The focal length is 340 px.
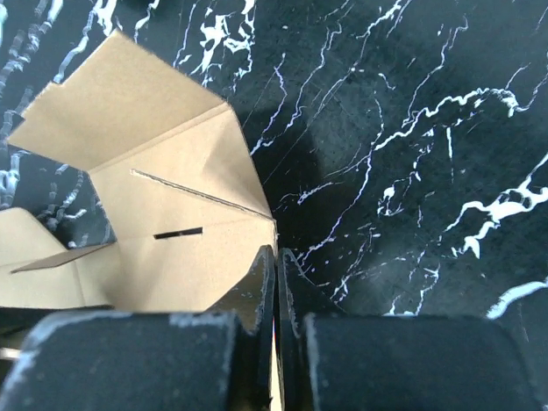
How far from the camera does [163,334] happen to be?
33 mm

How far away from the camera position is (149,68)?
0.155 metres

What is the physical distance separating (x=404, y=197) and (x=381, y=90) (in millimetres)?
67

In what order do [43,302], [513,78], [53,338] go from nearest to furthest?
1. [53,338]
2. [513,78]
3. [43,302]

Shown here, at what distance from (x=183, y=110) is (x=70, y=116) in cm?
7.1

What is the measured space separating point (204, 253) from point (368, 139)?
0.129 metres

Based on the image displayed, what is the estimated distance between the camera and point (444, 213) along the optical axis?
204 mm

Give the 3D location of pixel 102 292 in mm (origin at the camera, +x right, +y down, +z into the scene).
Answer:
(-157, 80, 312)

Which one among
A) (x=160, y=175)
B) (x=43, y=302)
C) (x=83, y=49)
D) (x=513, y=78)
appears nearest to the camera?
(x=513, y=78)

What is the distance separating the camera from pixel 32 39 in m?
0.311

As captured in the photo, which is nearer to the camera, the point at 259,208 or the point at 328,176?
the point at 259,208

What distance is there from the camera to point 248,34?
0.774 ft

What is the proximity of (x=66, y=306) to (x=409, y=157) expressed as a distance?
0.322m

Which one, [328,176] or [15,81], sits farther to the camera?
[15,81]

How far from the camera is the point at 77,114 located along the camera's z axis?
19.4 centimetres

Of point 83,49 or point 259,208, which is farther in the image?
point 83,49

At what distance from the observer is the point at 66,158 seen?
250mm

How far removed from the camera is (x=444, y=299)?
209 millimetres

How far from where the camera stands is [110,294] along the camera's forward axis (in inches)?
12.04

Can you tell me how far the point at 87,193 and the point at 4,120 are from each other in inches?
4.85

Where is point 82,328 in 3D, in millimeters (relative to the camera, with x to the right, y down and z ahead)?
(-19, 12, 33)

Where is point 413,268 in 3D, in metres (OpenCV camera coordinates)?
(0.088, 0.040, 0.214)
